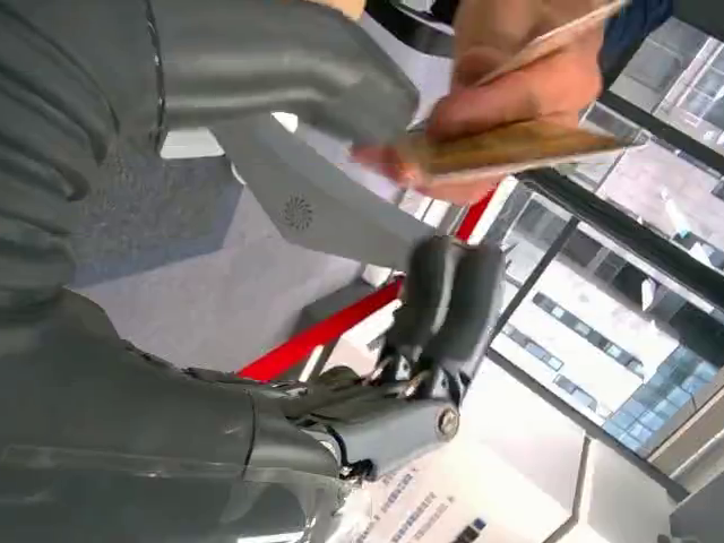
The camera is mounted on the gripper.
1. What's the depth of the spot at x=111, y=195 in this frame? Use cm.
153.9 centimeters
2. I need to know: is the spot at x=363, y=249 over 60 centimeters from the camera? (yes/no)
yes
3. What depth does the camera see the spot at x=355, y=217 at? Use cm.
120.5 centimeters
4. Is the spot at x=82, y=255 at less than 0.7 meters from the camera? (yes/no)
no
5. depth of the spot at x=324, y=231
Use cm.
127.2 centimeters
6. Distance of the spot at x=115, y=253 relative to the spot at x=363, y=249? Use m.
0.963 meters
